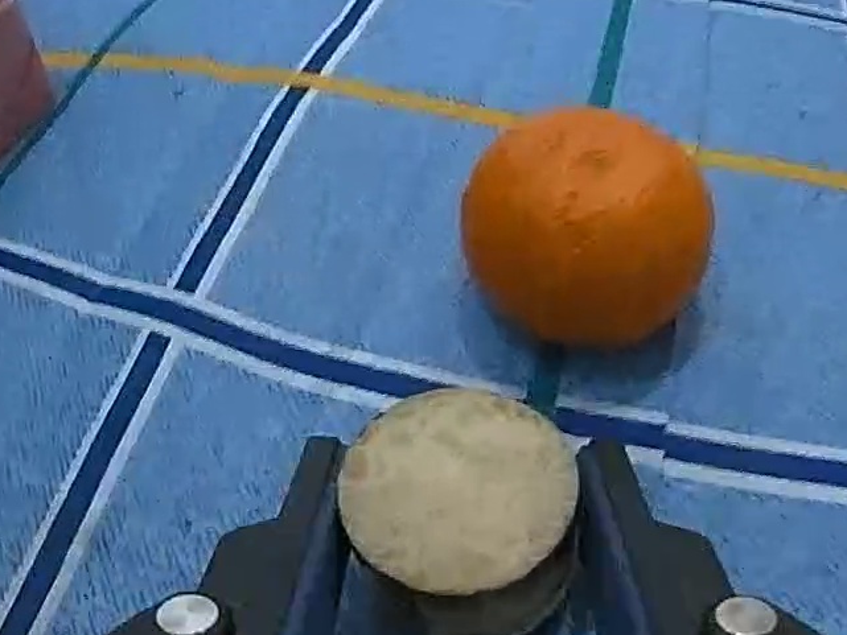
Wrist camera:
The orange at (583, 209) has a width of 0.045 meters.
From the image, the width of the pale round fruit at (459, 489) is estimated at 0.032 meters.
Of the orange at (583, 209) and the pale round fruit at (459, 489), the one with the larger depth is the orange.
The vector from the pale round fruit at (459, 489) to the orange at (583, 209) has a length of 0.055 meters.
